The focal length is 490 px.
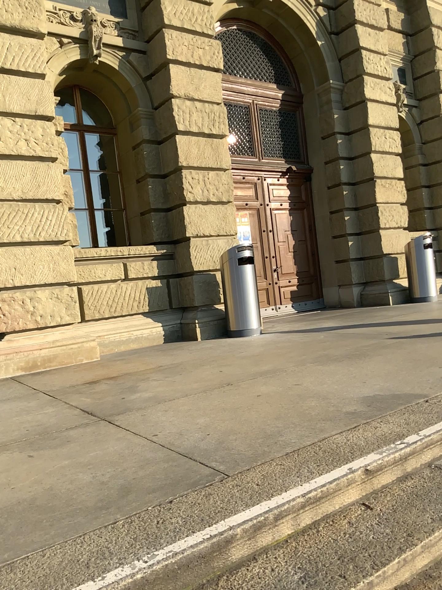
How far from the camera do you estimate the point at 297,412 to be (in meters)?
2.72

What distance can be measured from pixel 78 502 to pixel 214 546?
60cm

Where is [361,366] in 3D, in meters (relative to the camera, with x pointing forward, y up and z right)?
(3.83, -0.61, 1.11)

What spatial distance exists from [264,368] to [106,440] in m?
1.84

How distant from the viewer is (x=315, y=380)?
3.48 m

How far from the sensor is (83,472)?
2146mm

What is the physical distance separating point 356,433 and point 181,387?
1.68 m

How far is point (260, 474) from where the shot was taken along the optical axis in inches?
75.7

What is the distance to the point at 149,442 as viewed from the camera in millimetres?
2471

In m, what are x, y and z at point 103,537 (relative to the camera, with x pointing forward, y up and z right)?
(1.57, -0.80, -0.37)

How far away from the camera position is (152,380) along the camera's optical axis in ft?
13.3

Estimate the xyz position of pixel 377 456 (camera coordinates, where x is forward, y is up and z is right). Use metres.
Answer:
(2.02, -0.69, 0.65)

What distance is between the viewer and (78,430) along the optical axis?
2777mm

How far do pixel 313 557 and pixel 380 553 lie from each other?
0.71 ft

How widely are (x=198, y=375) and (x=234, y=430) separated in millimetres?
1587

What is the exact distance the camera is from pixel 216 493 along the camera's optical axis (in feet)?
5.93

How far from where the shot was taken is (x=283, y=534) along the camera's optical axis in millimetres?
1706
